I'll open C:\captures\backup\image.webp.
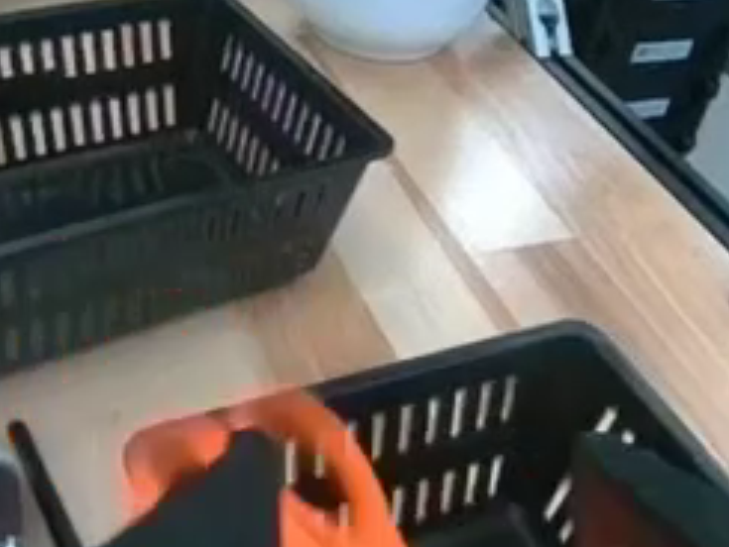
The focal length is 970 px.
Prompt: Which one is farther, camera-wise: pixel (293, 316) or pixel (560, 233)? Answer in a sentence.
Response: Of pixel (293, 316) and pixel (560, 233), the camera is farther from pixel (560, 233).

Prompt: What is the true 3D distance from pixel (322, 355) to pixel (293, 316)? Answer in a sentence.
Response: A string stretched from pixel (322, 355) to pixel (293, 316) would measure 0.018 m.

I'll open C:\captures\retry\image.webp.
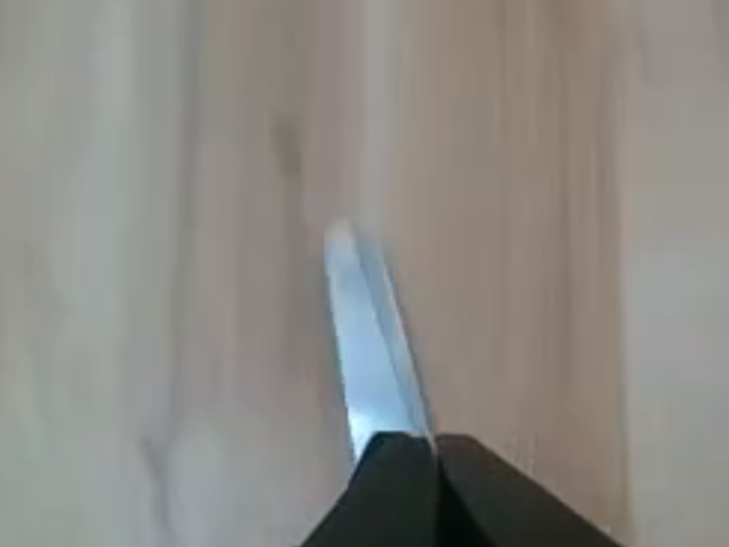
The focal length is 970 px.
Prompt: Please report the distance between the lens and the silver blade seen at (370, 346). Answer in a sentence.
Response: In this image, the depth of the silver blade seen at (370, 346) is roughly 0.163 m.

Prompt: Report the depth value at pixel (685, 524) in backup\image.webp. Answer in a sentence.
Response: Pixel (685, 524) in backup\image.webp sits 0.080 m from the camera.

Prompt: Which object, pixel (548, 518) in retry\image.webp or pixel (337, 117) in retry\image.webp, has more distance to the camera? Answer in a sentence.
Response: Between pixel (548, 518) in retry\image.webp and pixel (337, 117) in retry\image.webp, the one lying at greater depth is pixel (337, 117) in retry\image.webp.

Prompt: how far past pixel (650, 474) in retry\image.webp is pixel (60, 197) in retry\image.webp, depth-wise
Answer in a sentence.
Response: Measured from the camera, pixel (60, 197) in retry\image.webp sits behind pixel (650, 474) in retry\image.webp by 0.024 m.

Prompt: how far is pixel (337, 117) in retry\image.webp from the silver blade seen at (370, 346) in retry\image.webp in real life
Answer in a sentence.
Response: The 3D distance between the silver blade seen at (370, 346) in retry\image.webp and pixel (337, 117) in retry\image.webp comes to 0.043 m.

